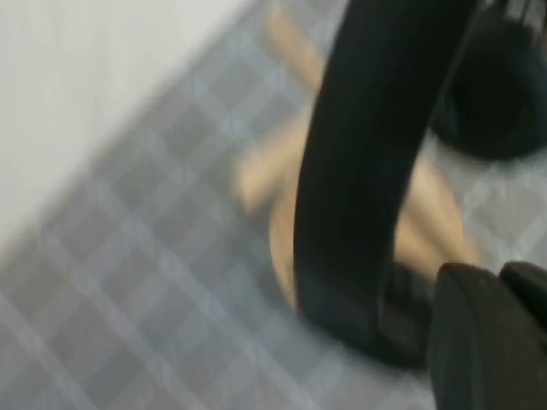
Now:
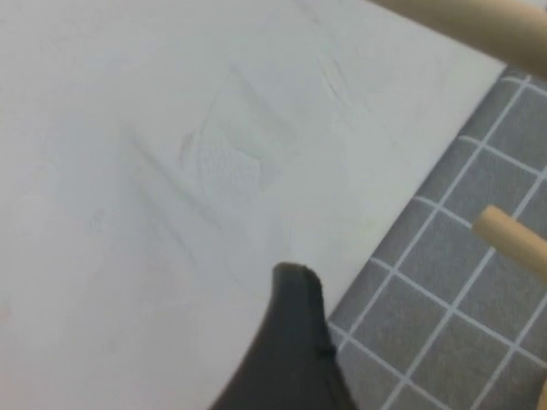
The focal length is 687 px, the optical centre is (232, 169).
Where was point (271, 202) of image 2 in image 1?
out of view
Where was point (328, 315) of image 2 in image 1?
[139, 115]
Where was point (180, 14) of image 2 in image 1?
out of view
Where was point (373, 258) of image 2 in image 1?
[186, 75]
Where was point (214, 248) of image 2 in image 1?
[52, 24]
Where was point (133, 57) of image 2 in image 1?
out of view
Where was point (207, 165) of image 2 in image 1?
out of view
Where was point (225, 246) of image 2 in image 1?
[62, 25]
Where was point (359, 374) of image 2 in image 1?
[155, 164]
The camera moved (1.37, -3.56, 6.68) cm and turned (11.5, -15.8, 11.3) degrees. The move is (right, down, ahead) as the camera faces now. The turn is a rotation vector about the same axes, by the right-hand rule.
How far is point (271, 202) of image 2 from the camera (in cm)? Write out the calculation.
Match in image 1: out of view, so can't triangulate
Depth by eye ≈ 41.7 cm
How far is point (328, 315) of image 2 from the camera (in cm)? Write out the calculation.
Match in image 1: (139, 115)
Lens distortion: small
With the camera's turn undone = (139, 115) rotated by (-11.5, 15.8, -11.3) degrees = (334, 254)
Disparity in y = 254 - 315 = -61 px
Pixels from centre = 254 - 169 = 85 px
Depth = (focal length · move down - pixels from centre · move ahead) / disparity = (687 · (-3.56) - 85 · 6.68) / (-61) = (-2445.72 - 567.8) / (-61) = -3013.52 / (-61) = 49.4 cm
